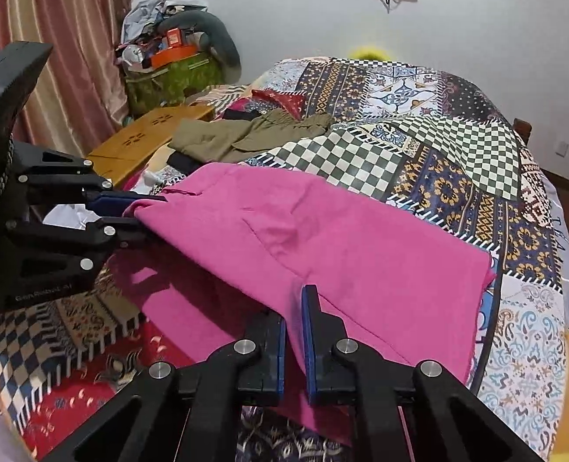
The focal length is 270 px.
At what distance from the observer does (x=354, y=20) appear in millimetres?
1082

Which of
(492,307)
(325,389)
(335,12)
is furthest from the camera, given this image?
(335,12)

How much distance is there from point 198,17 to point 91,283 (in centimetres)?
179.2

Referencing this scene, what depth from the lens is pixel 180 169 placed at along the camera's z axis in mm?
506

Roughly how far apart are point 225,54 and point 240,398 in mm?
1854

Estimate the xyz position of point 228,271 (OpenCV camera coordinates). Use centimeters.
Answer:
(-2.7, 2.0, 12.6)

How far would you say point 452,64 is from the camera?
3.325 ft

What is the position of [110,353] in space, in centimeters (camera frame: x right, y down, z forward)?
(-10.8, 7.6, 12.9)

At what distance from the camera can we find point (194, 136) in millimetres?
535

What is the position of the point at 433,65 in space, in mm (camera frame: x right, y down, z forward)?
(785, -879, 1073)

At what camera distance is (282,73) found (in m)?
0.71

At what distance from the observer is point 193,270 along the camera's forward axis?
0.17 m

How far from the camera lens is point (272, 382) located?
0.07m

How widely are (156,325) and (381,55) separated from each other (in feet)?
5.12

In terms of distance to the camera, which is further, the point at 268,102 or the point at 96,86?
the point at 96,86

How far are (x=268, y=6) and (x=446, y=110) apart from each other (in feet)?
4.44

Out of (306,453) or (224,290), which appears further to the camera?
(224,290)

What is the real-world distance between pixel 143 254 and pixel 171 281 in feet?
0.11

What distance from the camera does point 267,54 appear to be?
4.695ft

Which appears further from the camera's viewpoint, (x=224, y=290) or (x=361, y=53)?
(x=361, y=53)

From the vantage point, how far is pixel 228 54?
143.9 centimetres

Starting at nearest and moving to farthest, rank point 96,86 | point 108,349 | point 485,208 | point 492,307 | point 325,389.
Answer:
1. point 325,389
2. point 108,349
3. point 492,307
4. point 485,208
5. point 96,86

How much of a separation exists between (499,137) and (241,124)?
0.54 m
